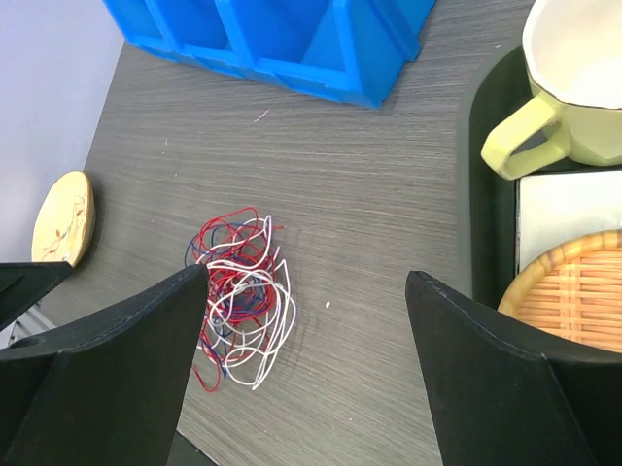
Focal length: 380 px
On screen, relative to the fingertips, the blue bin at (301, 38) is higher.
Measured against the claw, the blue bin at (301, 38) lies left.
